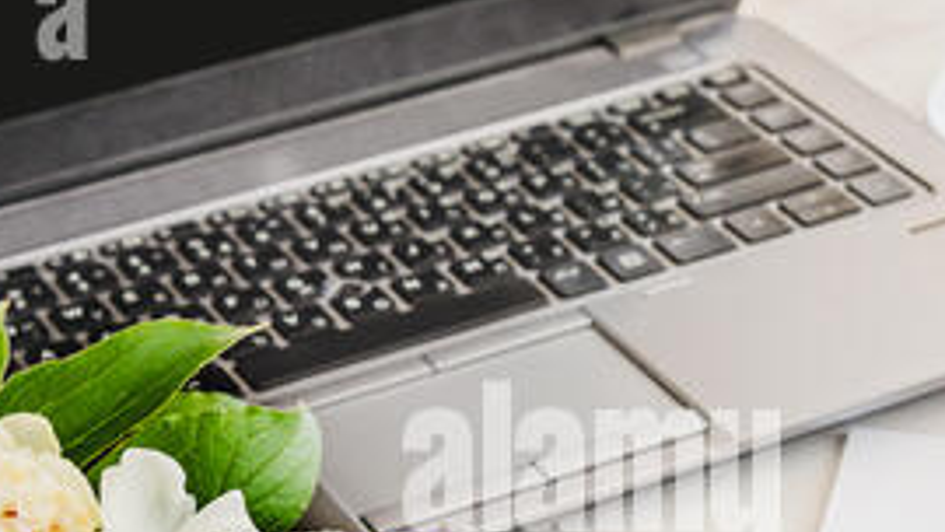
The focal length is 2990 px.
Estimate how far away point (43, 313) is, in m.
0.861
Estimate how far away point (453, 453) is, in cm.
79.4
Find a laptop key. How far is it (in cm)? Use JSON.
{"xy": [390, 330], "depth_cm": 83.9}
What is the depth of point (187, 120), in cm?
92.4
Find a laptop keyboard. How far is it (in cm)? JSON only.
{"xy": [449, 236], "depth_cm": 87.9}
